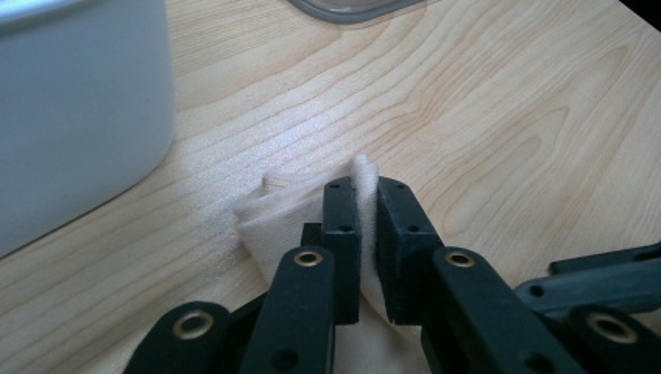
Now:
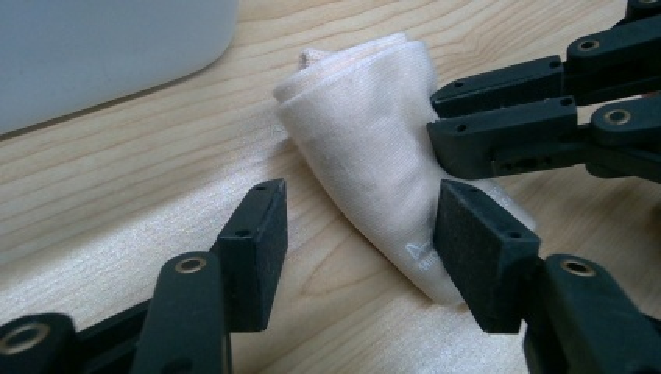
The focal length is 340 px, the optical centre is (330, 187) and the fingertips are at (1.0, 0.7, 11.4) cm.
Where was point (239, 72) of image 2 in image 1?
[186, 171]
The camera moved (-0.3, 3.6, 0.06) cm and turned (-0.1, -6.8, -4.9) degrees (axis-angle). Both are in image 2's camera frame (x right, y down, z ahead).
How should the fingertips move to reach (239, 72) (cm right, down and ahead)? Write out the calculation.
In image 1: (186, 171)
Lens distortion: small
With the camera's turn undone = (186, 171) rotated by (0.1, 6.8, 4.9) degrees = (233, 161)
Shift in y = 161 - 72 = 89 px
Pixels from centre = 161 - 187 = -26 px
Depth = (focal length * move down - pixels from centre * move ahead) / shift = (340 * 3.6 - (-26) * 0.06) / 89 = (1224 - (-1.56)) / 89 = 1225.56 / 89 = 13.8 cm
Right of the camera = (x - centre x) * depth / focal length = (239 - 330) * 13.8 / 340 = -3.7 cm
Down from the camera = (y - centre y) * depth / focal length = (72 - 187) * 13.8 / 340 = -4.7 cm
From the fingertips = (right, down, depth) - fingertips = (-3.7, -4.7, 13.8) - (1.0, 0.7, 11.4) = (-4.7, -5.4, 2.4) cm
Would closing now pinch that exact spot? no
